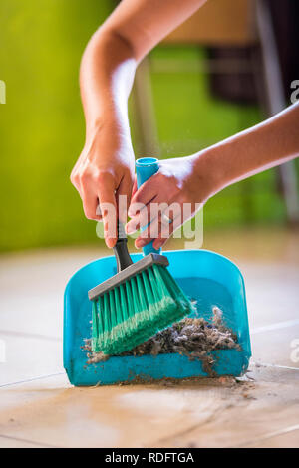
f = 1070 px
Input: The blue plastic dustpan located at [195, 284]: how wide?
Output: about 23 centimetres
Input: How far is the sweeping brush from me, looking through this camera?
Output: about 123 centimetres
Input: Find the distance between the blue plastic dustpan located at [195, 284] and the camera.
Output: about 134 centimetres
